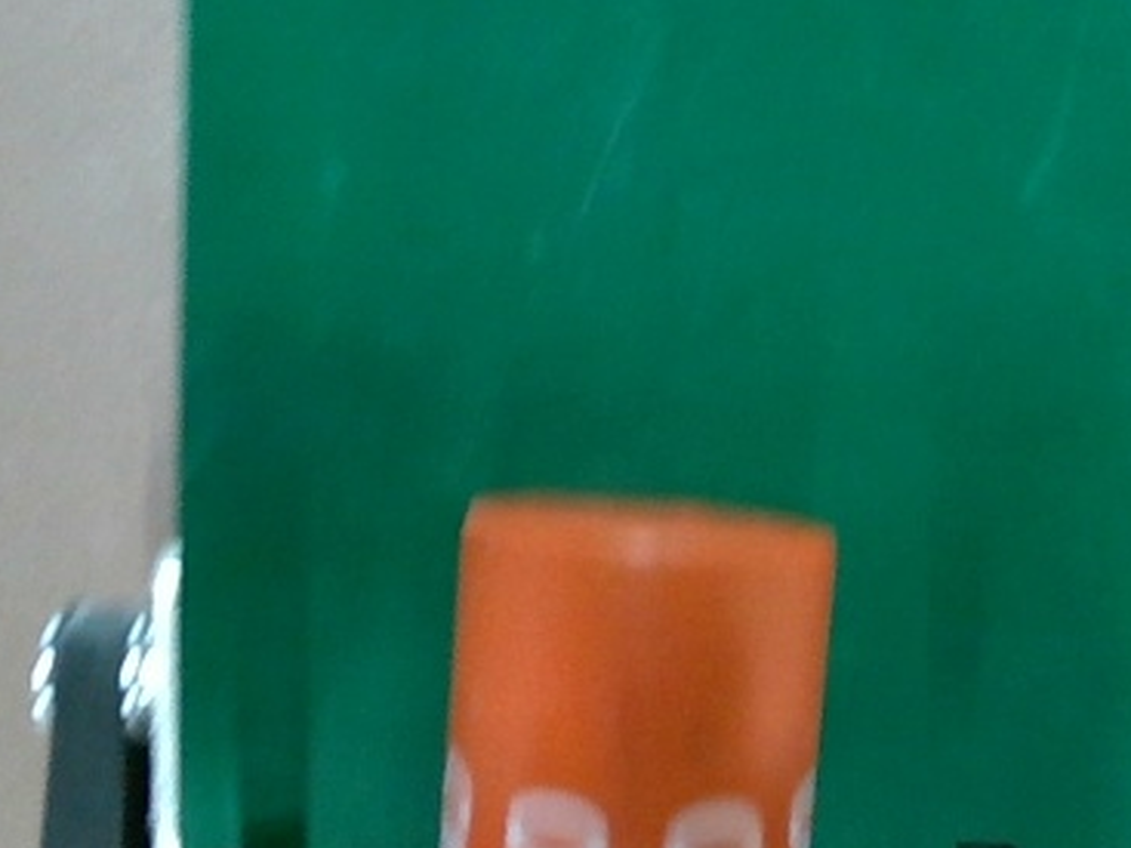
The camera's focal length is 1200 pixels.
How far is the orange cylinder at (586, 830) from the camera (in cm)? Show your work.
Actual span: about 4.0 cm
Opposite edges: (445, 819), (804, 847)
Apparent span = sqrt((804 - 445)^2 + (847 - 819)^2) = 360 px
Distance from the camera = focal length * actual span / apparent span = 1200 * 4.0 / 360 = 13.3 cm
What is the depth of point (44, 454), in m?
0.217
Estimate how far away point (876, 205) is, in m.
0.166
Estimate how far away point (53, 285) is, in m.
0.216
